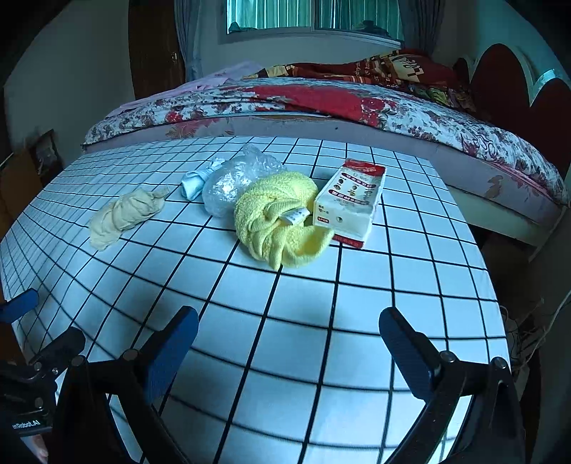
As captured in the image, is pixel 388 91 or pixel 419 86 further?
pixel 419 86

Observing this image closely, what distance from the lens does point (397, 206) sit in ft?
0.760

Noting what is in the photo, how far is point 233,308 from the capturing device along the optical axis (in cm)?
15.1

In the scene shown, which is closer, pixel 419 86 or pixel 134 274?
pixel 134 274

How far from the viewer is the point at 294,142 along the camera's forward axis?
1.216ft

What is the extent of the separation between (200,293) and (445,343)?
192mm

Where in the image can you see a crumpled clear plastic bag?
(236, 180)

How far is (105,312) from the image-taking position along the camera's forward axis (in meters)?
0.141

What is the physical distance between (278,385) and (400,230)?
17.9 cm

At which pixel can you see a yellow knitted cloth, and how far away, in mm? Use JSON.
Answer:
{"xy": [282, 225], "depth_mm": 149}

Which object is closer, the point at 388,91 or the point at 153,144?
the point at 153,144

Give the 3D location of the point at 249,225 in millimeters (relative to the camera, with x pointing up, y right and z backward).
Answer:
(15, -28, -159)

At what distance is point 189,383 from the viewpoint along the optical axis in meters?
0.111

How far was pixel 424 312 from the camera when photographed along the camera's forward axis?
0.455 ft

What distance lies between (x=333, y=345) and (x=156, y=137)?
2.214 ft

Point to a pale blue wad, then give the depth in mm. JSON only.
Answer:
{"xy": [195, 180], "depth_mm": 229}

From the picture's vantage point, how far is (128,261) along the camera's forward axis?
0.603 ft

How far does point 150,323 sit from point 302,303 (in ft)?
0.394

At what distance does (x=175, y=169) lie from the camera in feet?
1.059

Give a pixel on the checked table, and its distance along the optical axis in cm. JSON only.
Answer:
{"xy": [303, 321], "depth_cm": 14.3}

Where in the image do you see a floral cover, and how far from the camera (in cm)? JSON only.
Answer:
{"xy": [321, 104], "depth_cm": 39.4}

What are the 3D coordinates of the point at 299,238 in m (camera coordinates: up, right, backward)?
(0.005, 0.008, -0.147)
